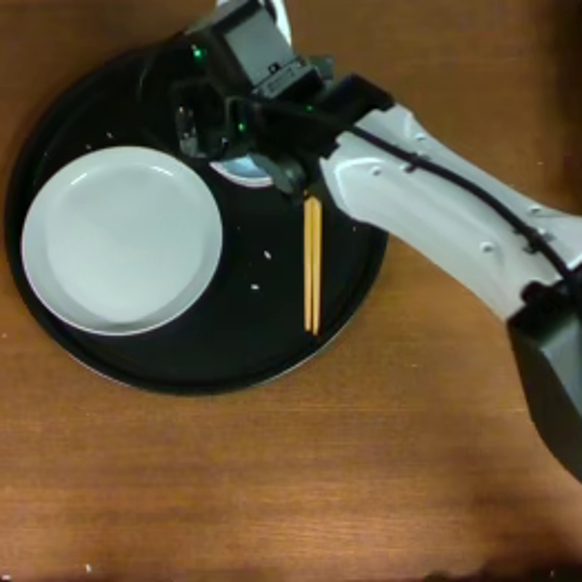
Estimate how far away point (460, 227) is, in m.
0.539
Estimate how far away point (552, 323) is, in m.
0.475
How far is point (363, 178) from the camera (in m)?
0.596
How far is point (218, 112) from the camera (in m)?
0.805
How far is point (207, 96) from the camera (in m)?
0.800
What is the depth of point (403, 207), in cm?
57.5
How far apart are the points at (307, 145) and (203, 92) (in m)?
0.199
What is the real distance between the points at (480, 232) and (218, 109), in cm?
32.4
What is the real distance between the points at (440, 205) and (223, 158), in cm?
29.3
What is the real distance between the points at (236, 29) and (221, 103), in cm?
14.0
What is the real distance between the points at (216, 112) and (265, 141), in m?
0.148
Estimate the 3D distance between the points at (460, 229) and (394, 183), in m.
0.057
